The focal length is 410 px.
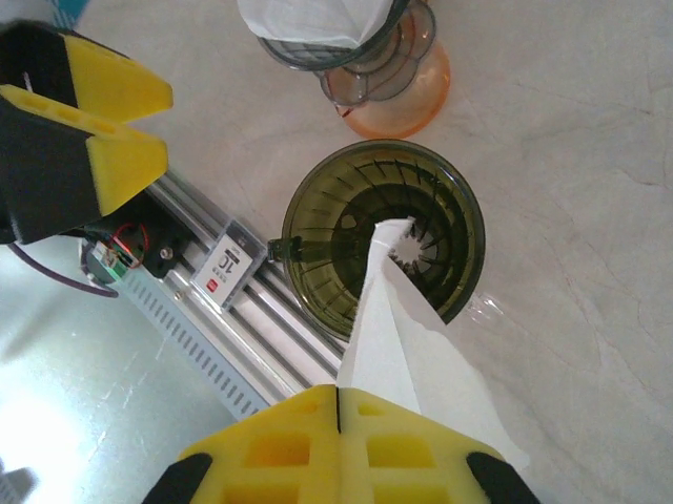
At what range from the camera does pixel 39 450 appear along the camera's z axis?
1.785 ft

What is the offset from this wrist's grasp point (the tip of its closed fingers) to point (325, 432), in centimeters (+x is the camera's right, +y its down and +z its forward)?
(-0.3, -0.5, -2.3)

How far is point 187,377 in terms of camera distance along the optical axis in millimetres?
461

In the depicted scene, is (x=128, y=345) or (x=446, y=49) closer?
(x=446, y=49)

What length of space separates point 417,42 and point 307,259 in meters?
0.174

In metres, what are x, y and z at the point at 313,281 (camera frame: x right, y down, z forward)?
(-0.010, 0.016, 0.233)

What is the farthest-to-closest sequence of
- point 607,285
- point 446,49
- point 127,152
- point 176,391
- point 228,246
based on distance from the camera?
point 176,391
point 228,246
point 446,49
point 607,285
point 127,152

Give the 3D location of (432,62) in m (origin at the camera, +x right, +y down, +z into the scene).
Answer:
(0.089, -0.168, 0.361)

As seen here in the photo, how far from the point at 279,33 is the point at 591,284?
29.0 cm

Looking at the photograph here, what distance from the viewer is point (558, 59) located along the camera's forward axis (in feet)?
1.096

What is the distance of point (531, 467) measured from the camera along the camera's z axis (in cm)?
33.1

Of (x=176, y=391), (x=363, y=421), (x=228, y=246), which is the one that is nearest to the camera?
(x=363, y=421)

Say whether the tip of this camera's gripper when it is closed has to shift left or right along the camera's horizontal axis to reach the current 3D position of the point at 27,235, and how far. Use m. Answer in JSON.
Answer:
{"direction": "left", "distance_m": 0.127}

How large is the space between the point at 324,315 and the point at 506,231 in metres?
0.201

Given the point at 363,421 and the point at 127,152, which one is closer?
the point at 363,421

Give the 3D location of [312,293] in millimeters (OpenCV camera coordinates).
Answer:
(-10, 22, 228)

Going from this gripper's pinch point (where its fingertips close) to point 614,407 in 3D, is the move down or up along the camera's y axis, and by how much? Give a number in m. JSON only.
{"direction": "down", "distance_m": 0.083}

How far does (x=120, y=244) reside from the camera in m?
0.474

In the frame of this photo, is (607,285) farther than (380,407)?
Yes

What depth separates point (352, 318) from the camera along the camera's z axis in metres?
0.224

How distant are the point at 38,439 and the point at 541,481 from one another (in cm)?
60.4

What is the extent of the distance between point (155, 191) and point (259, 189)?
143mm

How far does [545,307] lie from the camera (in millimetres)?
332

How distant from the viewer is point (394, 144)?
0.207 meters

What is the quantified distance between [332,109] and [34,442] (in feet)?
1.906

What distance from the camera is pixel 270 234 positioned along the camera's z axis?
429 millimetres

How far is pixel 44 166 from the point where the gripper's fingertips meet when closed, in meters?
0.145
